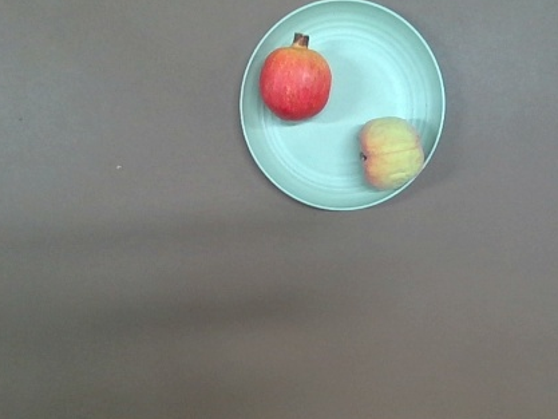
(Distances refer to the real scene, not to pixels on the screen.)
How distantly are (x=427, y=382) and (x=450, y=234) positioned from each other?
185mm

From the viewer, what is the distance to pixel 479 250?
1.907 feet

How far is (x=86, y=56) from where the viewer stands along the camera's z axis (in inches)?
24.61

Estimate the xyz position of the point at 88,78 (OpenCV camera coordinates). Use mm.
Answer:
(-214, -148, 628)

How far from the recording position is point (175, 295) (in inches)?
25.34

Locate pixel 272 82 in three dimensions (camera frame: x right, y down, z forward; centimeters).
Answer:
(-0.5, -12.2, 51.4)

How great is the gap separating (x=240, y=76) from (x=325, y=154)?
129mm

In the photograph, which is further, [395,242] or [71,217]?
[71,217]

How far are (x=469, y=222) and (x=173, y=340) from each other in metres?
0.39

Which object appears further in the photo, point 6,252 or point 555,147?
point 6,252

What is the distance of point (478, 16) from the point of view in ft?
1.82

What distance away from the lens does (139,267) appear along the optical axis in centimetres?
64.7

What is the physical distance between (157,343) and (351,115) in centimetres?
36.6

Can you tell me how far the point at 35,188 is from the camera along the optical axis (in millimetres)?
654

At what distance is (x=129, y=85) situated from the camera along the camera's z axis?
0.62 meters

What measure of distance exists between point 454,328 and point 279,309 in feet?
0.70

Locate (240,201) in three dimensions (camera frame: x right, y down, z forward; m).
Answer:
(-0.044, -0.008, 0.619)

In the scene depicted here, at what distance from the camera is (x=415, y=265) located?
594 millimetres

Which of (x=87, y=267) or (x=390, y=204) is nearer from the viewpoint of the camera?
(x=390, y=204)

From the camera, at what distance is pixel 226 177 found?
24.34 inches

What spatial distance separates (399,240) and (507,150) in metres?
0.16
